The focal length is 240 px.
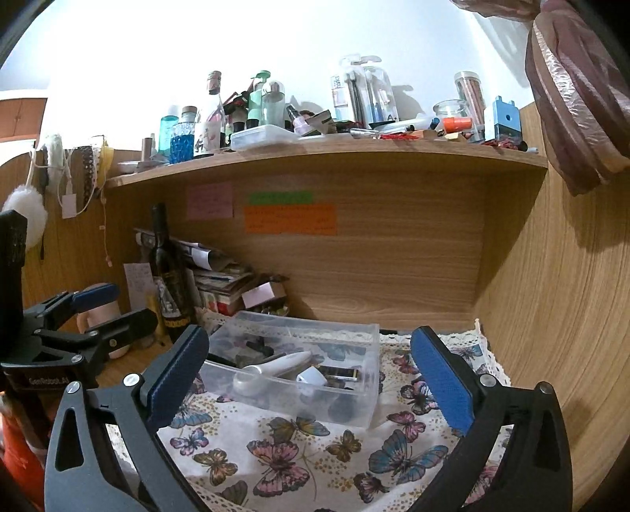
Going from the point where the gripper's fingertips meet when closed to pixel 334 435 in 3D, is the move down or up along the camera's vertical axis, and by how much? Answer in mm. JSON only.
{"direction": "down", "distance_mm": 183}

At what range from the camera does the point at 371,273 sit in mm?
496

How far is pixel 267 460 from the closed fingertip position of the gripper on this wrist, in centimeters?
22.0

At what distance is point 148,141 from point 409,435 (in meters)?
0.652

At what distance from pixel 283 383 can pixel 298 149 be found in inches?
10.81

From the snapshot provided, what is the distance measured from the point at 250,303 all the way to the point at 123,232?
347 mm

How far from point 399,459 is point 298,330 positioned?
0.290m

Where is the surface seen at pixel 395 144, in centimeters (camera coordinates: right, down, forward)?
(9.3, -12.6, 22.9)

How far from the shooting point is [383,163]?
1.104ft

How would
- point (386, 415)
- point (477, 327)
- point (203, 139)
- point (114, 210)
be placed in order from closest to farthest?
point (386, 415) → point (203, 139) → point (477, 327) → point (114, 210)

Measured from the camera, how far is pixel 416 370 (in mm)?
359

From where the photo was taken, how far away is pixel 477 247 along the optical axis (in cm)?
41.6

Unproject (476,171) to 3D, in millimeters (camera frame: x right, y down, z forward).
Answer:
(291, -156, 329)

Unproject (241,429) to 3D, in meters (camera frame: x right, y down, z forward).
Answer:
(-0.090, 0.222, 0.257)

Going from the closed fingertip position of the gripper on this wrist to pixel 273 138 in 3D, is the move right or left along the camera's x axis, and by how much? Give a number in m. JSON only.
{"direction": "left", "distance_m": 0.040}

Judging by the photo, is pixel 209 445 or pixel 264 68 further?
pixel 264 68

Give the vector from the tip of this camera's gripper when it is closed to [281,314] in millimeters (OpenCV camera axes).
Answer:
(-58, 74, 366)

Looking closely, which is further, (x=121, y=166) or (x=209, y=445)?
(x=121, y=166)

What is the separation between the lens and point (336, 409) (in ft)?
0.846

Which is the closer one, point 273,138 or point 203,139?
point 273,138

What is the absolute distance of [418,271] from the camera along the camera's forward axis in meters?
0.468

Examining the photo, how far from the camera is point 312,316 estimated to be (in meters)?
0.556

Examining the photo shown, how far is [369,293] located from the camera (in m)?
0.507

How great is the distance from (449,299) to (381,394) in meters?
0.273

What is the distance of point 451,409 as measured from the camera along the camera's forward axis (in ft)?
0.211

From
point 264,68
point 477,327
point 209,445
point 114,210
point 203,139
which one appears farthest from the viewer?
point 264,68

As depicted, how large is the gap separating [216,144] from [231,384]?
35.5 cm
